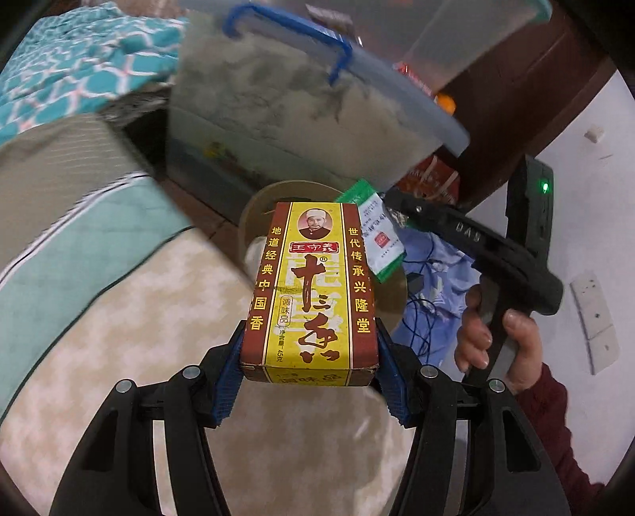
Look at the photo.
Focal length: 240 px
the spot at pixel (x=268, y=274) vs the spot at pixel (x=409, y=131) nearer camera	The spot at pixel (x=268, y=274)
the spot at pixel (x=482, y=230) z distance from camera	13 centimetres
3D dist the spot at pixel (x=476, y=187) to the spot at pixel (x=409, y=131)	90 centimetres
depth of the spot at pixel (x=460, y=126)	20 centimetres
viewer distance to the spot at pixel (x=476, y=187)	86 centimetres
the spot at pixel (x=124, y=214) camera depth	15 centimetres
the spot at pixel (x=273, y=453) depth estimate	12 centimetres
